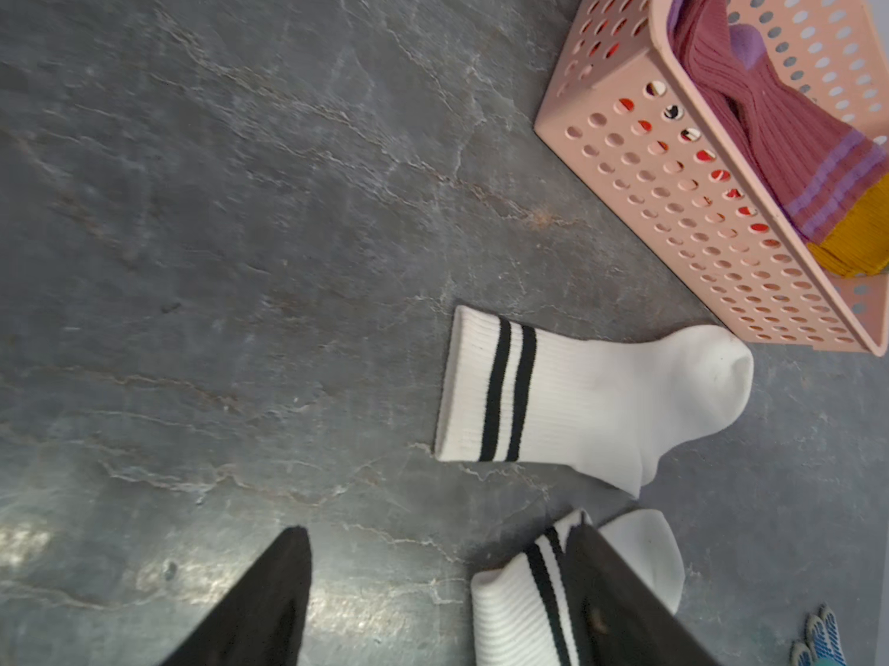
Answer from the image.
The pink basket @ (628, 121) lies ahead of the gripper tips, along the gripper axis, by 155 millimeters.
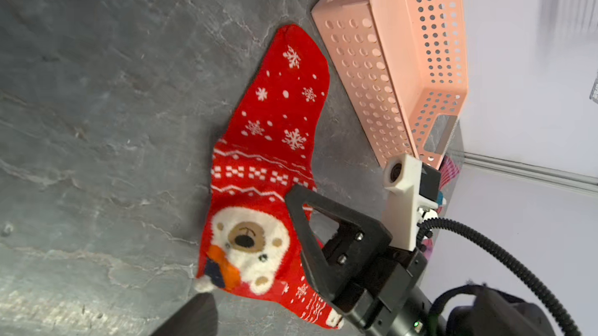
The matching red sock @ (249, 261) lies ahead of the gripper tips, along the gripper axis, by 98 millimeters.
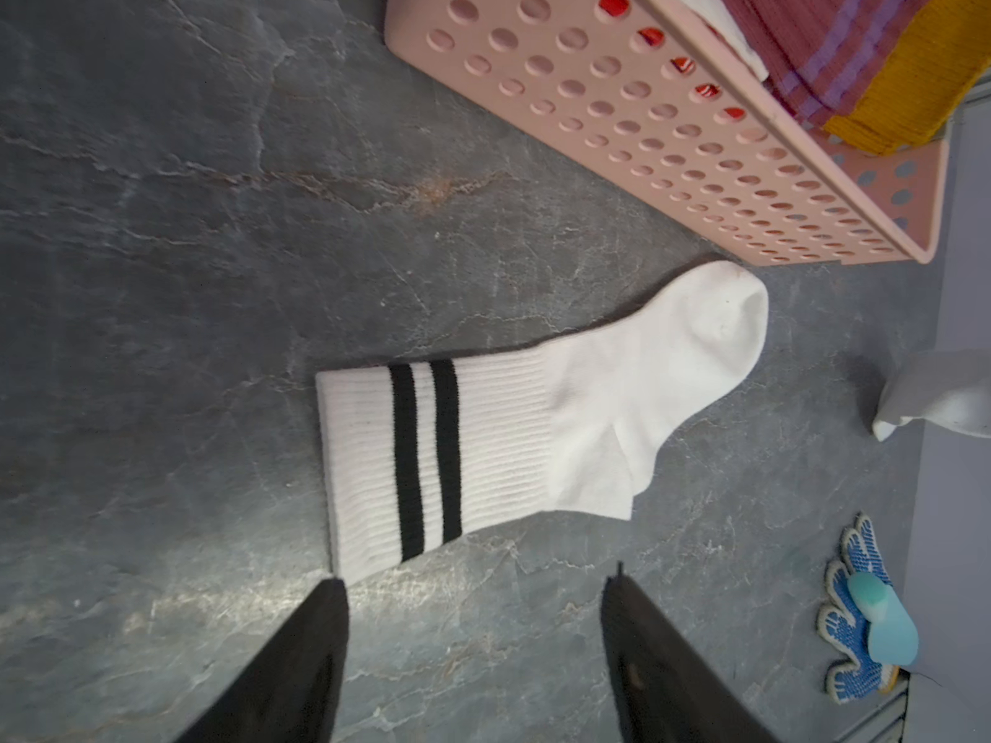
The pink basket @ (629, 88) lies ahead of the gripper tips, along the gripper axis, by 104 millimeters.
